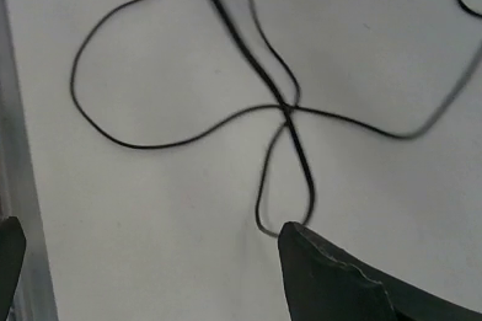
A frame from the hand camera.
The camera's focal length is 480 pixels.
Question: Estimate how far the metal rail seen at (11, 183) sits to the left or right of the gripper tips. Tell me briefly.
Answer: Something like 15.4 centimeters left.

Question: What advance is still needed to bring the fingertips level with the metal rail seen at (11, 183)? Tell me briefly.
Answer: About 21.5 centimeters, forward only.

